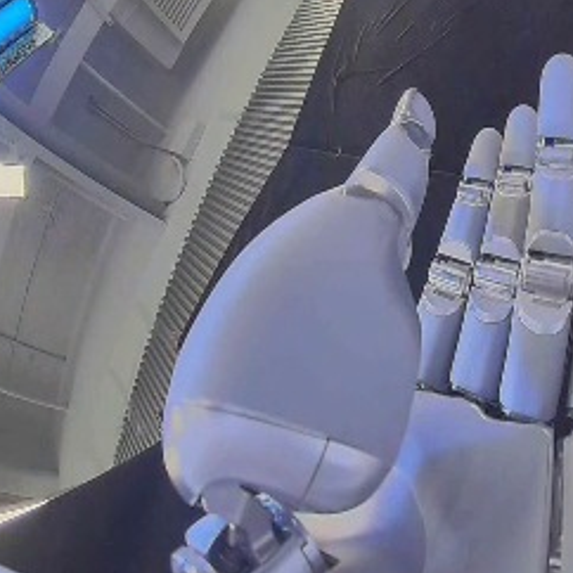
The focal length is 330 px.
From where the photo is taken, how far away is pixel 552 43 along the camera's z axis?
54.2 centimetres

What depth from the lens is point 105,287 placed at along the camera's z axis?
2.111 metres

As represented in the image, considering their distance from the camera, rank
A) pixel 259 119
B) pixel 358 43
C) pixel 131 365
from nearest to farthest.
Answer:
1. pixel 358 43
2. pixel 259 119
3. pixel 131 365

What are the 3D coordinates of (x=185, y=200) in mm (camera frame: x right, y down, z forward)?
(-580, -367, 1785)

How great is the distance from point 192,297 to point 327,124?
815mm

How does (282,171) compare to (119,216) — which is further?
(119,216)

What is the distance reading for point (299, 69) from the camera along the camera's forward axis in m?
1.260

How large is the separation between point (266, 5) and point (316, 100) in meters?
1.164

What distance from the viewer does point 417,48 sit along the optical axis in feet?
2.784

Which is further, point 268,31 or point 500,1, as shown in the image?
point 268,31

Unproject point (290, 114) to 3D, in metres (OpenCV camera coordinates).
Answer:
(-0.004, -0.552, 1.227)

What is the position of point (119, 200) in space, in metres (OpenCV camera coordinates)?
(-1.035, -0.368, 1.855)

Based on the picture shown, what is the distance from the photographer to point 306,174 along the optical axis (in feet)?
3.520

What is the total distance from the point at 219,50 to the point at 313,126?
4.338 feet

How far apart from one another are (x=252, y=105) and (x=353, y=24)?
0.589m

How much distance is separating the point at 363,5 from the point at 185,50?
1407 millimetres

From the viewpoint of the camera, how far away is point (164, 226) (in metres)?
1.870

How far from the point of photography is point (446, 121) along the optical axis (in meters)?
0.744

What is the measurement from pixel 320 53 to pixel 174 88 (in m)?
1.283

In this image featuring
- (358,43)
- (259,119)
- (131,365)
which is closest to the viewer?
(358,43)

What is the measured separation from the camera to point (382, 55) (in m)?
0.946

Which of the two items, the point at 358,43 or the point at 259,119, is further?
the point at 259,119

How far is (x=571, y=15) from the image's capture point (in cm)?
50.3
